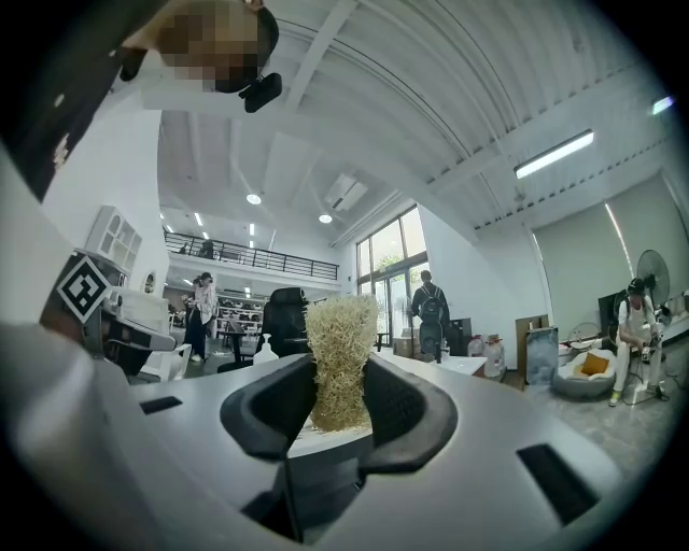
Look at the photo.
Q1. how far away is the surface at (315, 271) from the camera in this shot
Give it in meters. A rough figure will do. Answer in JSON.
A1. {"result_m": 7.5}

Q2. Is the gap between the camera and the surface at (299, 295) smaller than 0.9 m? Answer in JSON.
A2. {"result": false}

Q3. How far is the surface at (378, 342) from where the picture was taken (meters)? A rough figure will do. Answer in JSON.
A3. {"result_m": 1.8}

Q4. closer one? the surface at (477, 165) / the surface at (406, 248)
Answer in JSON.
A4. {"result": "surface at (477, 165)"}

Q5. does the surface at (346, 239) sit closer to the lens than the surface at (487, 212) does
Answer in JSON.
A5. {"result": false}

Q6. Any idea how far the surface at (346, 239) is from the surface at (477, 165) (meters)? A rough figure will do. Answer in JSON.
A6. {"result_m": 6.3}

